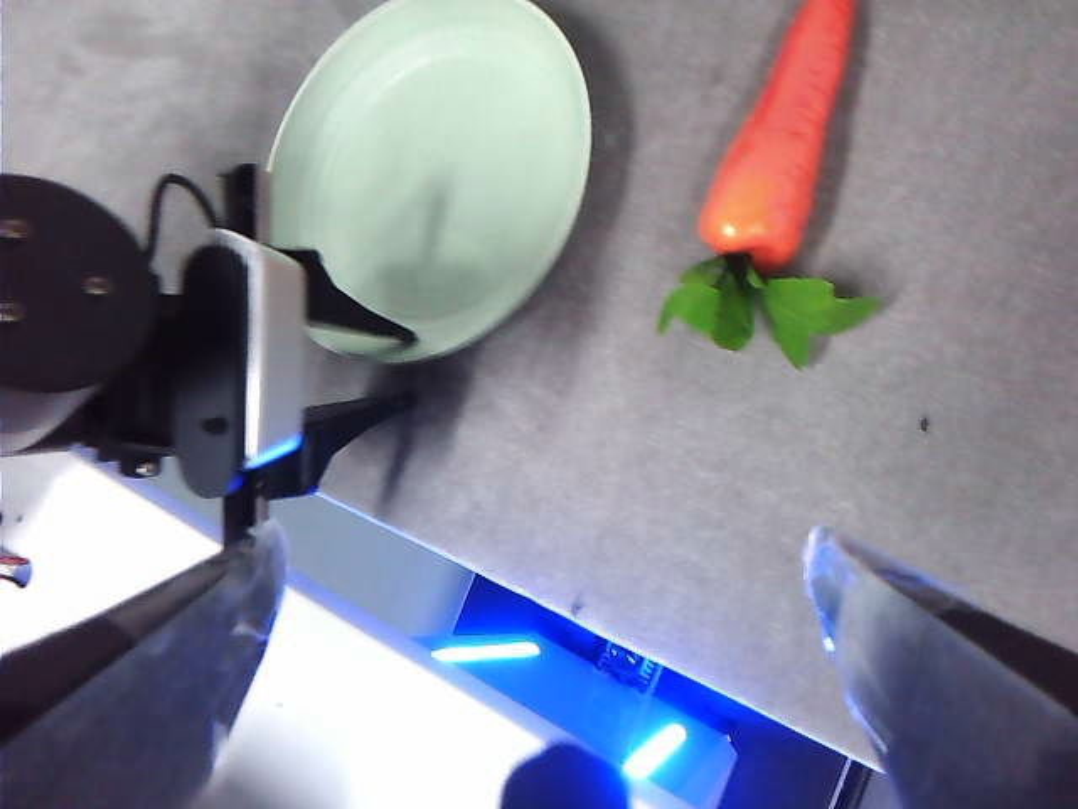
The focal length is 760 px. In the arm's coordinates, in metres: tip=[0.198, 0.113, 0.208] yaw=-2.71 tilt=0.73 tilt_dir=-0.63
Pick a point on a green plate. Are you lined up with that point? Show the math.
Green plate: pixel (428, 159)
Where the gripper would land if it went straight down: (742, 579)
Offset right in the picture ≈ -0.160 m
Offset up in the picture ≈ 0.228 m
Picture right, in the arm's axes = (cos(yaw), sin(yaw)) = (cos(-2.71), sin(-2.71)) = (-0.908, -0.418)
Picture up, in the arm's axes = (-sin(yaw), cos(yaw)) = (0.418, -0.908)
Move = offset right × picture right + offset up × picture up = -0.160 × (-0.908, -0.418) + 0.228 × (0.418, -0.908) = (0.241, -0.140) m
Goal = tip + move = (0.198, 0.113) + (0.241, -0.140) = (0.439, -0.027) m
Length of the move = √(0.241² + (-0.140)²) = 0.279 m
Lined up (within 0.02 m)? 0.279 ≥ 0.02, so no
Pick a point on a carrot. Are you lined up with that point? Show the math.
Carrot: pixel (758, 206)
Where the gripper would land if it went straight down: (742, 579)
Offset right in the picture ≈ 0.020 m
Offset up in the picture ≈ 0.145 m
Picture right, in the arm's axes = (cos(yaw), sin(yaw)) = (cos(-2.71), sin(-2.71)) = (-0.908, -0.418)
Picture up, in the arm's axes = (-sin(yaw), cos(yaw)) = (0.418, -0.908)
Move = offset right × picture right + offset up × picture up = 0.020 × (-0.908, -0.418) + 0.145 × (0.418, -0.908) = (0.042, -0.140) m
Goal = tip + move = (0.198, 0.113) + (0.042, -0.140) = (0.240, -0.027) m
Length of the move = √(0.042² + (-0.140)²) = 0.146 m
Lined up (within 0.02 m)? 0.146 ≥ 0.02, so no
